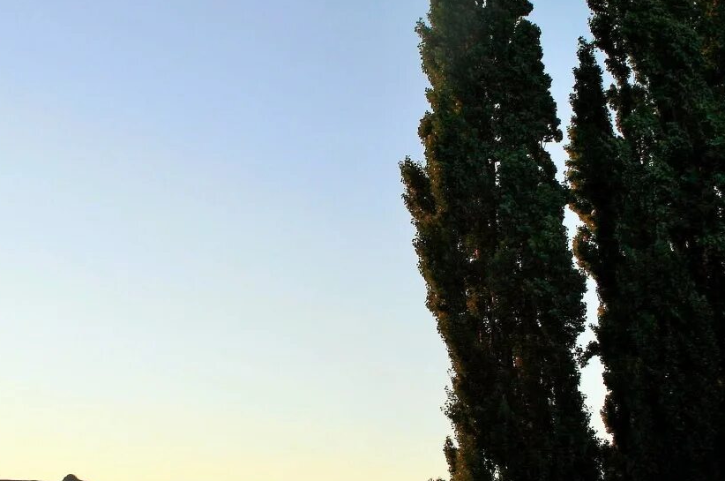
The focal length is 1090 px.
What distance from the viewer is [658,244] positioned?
861 inches

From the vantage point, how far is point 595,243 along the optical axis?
23.8 meters

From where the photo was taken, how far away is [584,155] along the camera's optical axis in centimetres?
2423

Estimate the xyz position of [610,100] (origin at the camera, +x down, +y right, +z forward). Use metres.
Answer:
(-3.08, 5.52, 24.84)

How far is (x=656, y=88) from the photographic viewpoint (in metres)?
23.7

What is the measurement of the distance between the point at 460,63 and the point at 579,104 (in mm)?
2809

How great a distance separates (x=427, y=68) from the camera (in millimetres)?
25651

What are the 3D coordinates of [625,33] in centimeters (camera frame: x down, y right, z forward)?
(-438, 565, 2412)

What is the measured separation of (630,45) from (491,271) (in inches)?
231

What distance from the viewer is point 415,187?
24927 millimetres

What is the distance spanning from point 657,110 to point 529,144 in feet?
9.01

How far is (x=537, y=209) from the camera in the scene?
76.5 ft

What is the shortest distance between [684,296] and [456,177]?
559cm

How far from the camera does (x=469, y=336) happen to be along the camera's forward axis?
76.6 ft

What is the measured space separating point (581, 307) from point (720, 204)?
342 cm

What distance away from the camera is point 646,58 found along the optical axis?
23.9 metres

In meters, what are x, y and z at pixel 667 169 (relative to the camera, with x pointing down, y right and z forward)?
(-1.41, 6.16, 22.46)

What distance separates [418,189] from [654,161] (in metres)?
5.22
